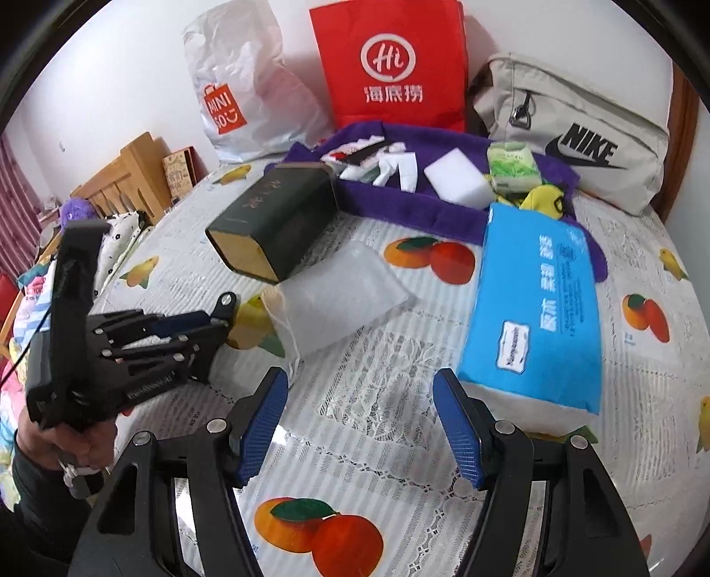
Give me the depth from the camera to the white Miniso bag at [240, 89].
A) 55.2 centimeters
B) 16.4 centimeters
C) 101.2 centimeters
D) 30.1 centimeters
D
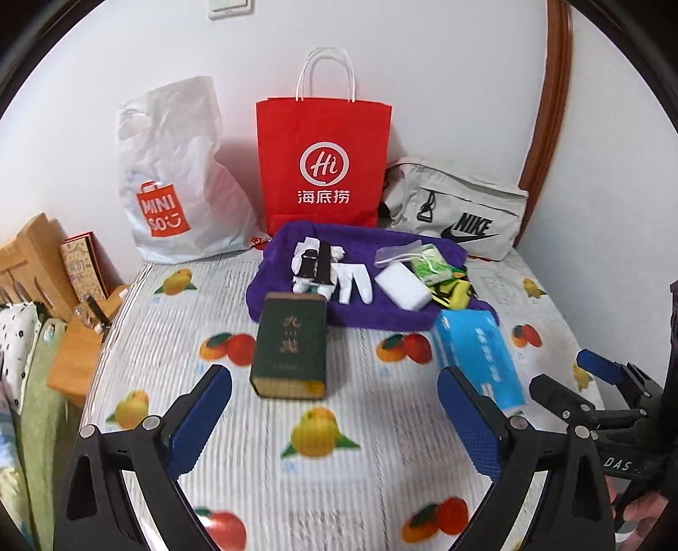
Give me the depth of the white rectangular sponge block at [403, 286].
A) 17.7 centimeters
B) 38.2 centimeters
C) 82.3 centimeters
B
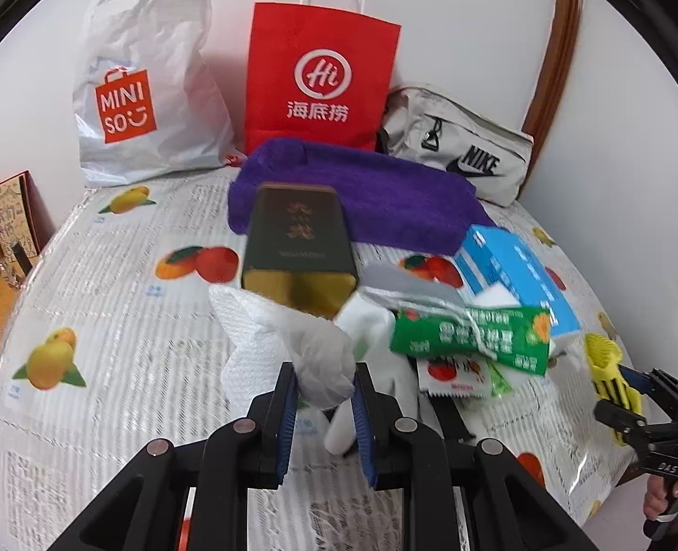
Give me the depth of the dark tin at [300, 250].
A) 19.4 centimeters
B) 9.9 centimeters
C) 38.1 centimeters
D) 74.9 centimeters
A
